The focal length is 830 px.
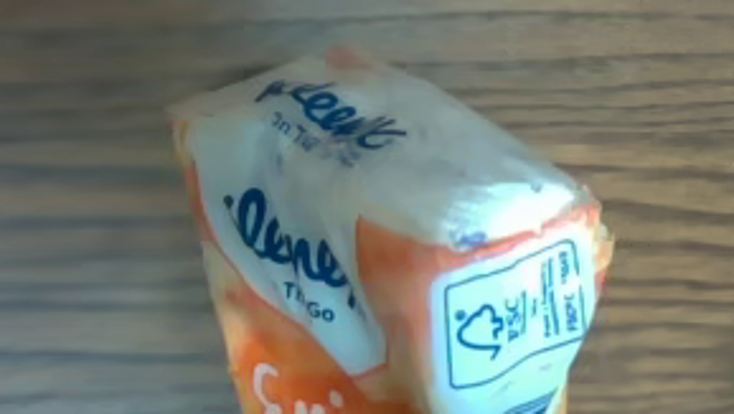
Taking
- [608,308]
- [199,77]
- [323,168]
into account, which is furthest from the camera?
[608,308]

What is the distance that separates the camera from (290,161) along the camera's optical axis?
4.16 inches

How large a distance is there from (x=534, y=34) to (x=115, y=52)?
8.0 centimetres

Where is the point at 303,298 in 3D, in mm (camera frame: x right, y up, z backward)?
(-8, -12, -107)

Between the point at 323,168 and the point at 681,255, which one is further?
the point at 681,255

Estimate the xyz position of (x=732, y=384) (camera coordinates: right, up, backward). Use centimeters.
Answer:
(9.6, -4.7, -20.5)

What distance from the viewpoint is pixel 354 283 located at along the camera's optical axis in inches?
3.71

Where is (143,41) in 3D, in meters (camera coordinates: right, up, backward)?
(-0.038, 0.028, -0.148)

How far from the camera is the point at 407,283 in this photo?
0.084 m

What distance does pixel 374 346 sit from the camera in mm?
95

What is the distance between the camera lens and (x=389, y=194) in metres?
0.089

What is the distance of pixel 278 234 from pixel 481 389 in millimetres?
37

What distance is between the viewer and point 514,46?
0.543 ft

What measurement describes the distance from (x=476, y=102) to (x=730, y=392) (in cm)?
10.8

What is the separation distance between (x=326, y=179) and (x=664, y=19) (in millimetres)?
108

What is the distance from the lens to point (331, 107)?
11.0 centimetres

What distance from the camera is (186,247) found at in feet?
0.524

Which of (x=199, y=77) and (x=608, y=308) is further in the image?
(x=608, y=308)

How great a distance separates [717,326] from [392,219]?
0.475ft

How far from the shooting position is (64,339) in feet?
0.519

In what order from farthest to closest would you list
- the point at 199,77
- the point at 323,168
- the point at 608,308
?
the point at 608,308, the point at 199,77, the point at 323,168

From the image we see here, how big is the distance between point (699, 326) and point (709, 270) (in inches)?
0.59
